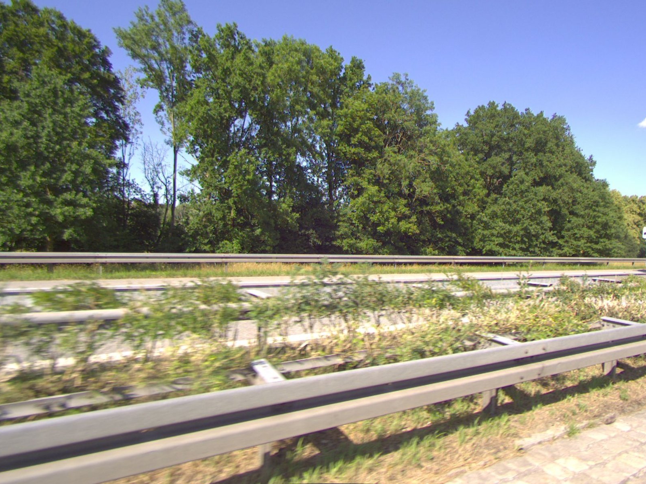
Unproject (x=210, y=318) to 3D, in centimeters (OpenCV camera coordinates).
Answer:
(-78, 51, 279)

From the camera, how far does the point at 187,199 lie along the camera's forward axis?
37.4 m

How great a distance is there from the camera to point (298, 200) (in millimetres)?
40455

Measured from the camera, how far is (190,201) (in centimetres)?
3782

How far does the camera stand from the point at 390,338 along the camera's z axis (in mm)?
2528

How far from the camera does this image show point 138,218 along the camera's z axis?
146 feet

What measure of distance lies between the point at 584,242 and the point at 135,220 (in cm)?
5782

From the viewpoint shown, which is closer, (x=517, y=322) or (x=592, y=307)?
(x=517, y=322)

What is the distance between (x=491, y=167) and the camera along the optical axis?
5587cm

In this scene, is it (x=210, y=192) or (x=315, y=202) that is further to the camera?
(x=315, y=202)

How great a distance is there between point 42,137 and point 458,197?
4664 centimetres

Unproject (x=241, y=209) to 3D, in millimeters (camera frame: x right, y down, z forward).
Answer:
(-9558, -3632, 46900)

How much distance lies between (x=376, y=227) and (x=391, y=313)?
43.5 metres

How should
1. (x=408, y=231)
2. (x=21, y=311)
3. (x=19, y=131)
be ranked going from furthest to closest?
(x=408, y=231) > (x=19, y=131) > (x=21, y=311)

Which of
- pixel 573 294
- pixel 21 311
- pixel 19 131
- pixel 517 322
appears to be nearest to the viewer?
pixel 21 311

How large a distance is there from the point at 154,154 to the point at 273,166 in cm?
1671

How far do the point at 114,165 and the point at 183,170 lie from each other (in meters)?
7.05

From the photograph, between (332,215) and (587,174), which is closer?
(332,215)

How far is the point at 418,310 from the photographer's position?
3651 millimetres

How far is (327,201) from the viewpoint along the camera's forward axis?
52.5 meters

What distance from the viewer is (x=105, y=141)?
3099 cm

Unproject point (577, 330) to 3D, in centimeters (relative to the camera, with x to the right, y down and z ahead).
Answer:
(221, 74, 339)

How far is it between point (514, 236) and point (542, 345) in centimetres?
4988
